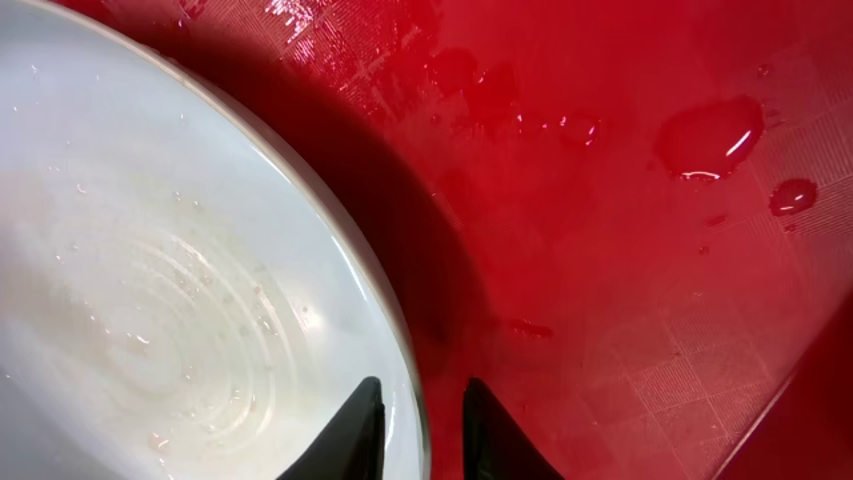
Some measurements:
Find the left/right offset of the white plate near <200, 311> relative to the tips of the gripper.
6.0 centimetres to the left
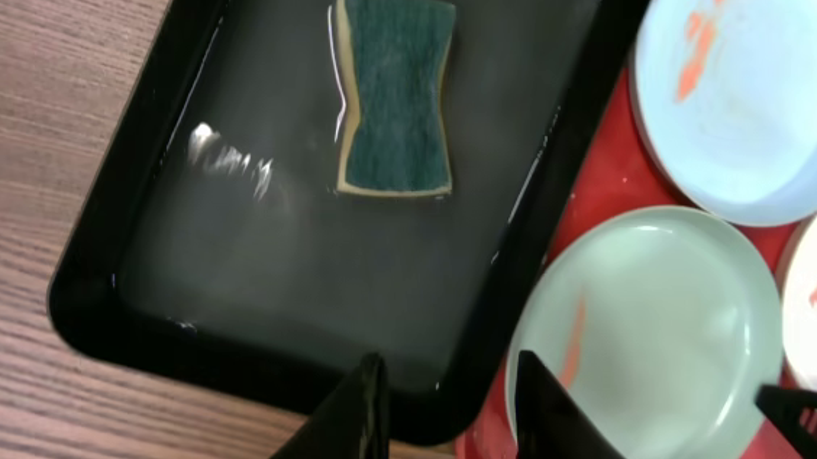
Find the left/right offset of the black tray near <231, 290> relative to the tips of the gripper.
10.9 centimetres to the left
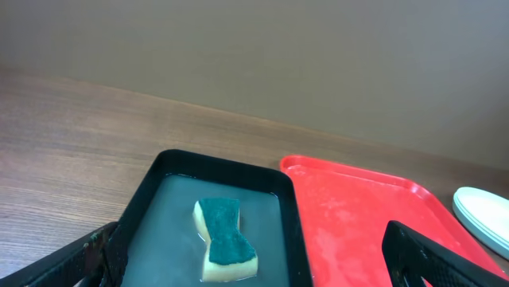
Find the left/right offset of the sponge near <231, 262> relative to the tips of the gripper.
2.2 centimetres to the left
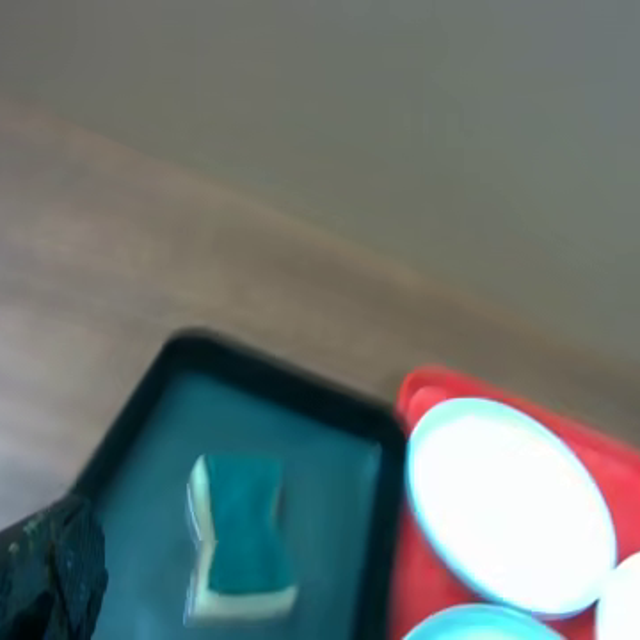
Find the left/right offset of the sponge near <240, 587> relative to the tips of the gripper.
8.2 centimetres to the left
